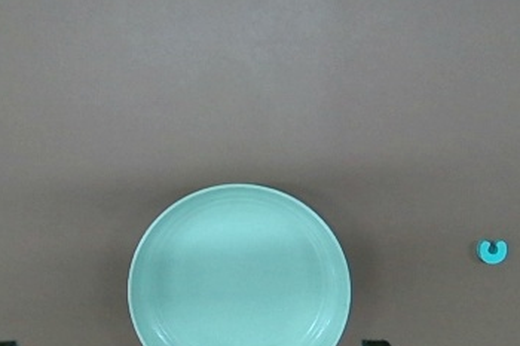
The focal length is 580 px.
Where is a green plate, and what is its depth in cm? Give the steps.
Position in the image: (238, 285)
Opposite edges: (128, 291), (349, 291)
Apparent size = 349 - 128 = 221 px
Real size ≈ 19.6 cm
Distance = focal length × real size / apparent size = 580 × 19.6 / 221 = 51.4 cm
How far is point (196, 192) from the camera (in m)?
0.502
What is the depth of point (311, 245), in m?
0.518
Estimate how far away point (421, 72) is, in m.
0.516
